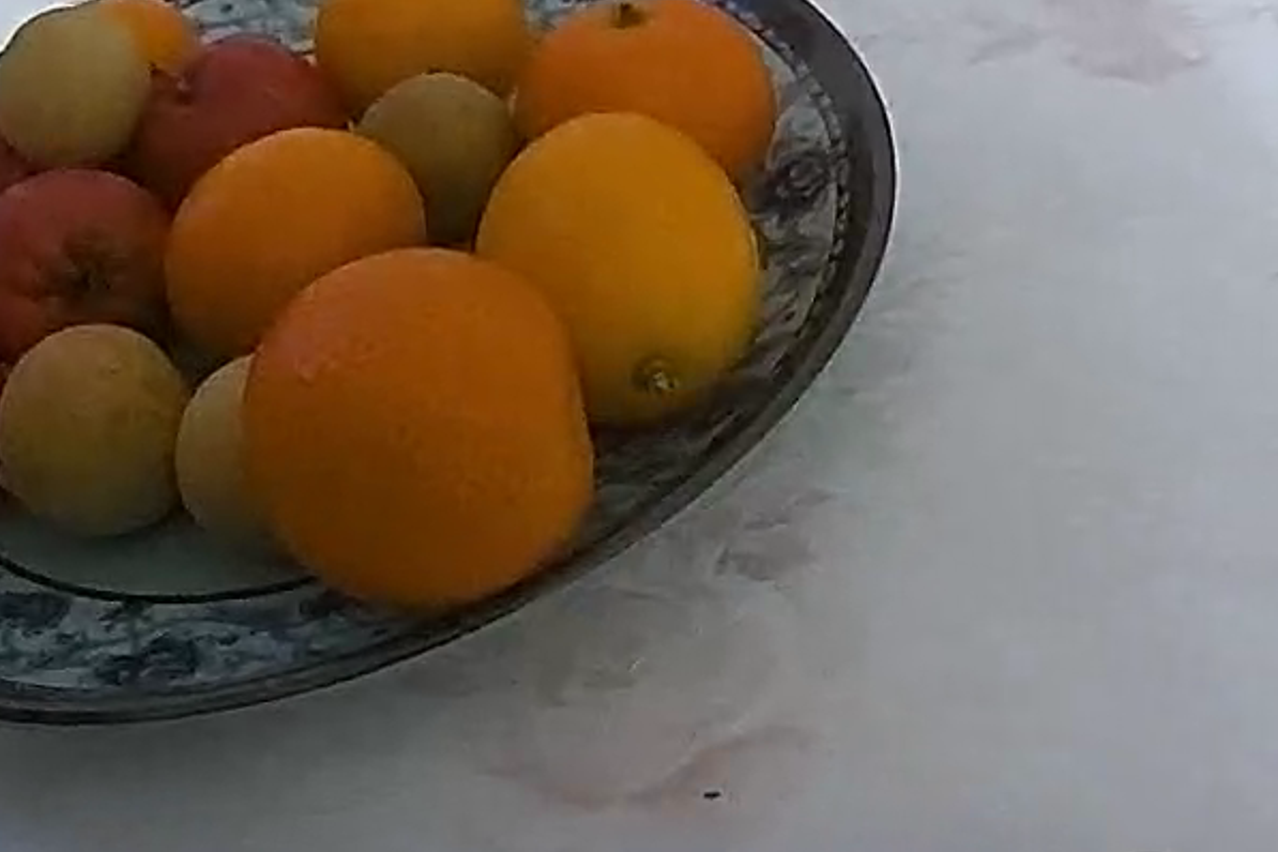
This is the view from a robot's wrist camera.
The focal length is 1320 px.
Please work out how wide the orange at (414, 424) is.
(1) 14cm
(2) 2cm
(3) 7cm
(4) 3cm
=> (4) 3cm
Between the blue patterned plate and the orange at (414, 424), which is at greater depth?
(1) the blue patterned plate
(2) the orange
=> (1) the blue patterned plate
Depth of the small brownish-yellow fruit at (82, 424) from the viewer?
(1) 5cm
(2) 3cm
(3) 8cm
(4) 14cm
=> (4) 14cm
